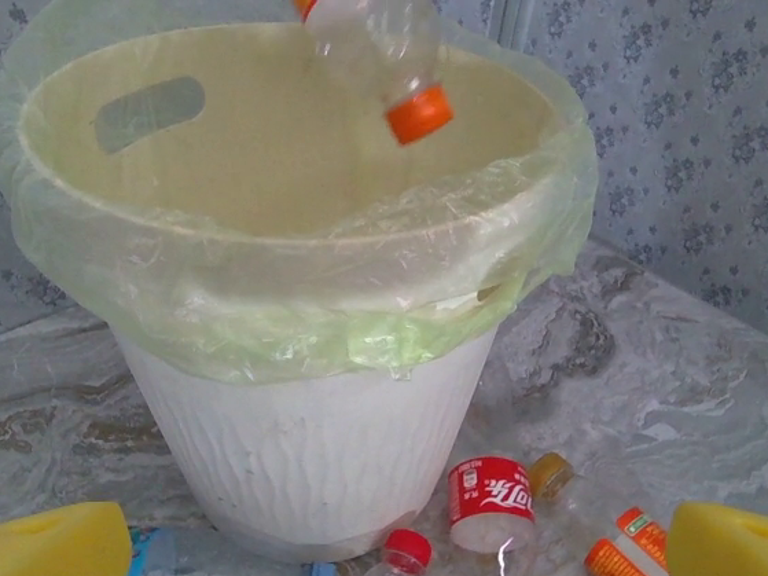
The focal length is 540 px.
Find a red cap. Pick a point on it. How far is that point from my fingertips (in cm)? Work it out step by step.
Where the fingertips would meet: pixel (396, 533), depth ≈ 9.3 cm
Red cap: pixel (407, 549), depth ≈ 36.4 cm
Forward = object depth - fingertip depth = 36.4 - 9.3 = 27.1 cm
Right of the fingertips ≈ 1.1 cm
Down from the fingertips ≈ 11.3 cm
Straight-line distance = √(forward² + right² + down²) = √(27.1² + 1.1² + 11.3²) = 29.4 cm
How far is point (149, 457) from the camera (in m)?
0.451
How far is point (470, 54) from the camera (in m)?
0.335
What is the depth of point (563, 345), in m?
0.585
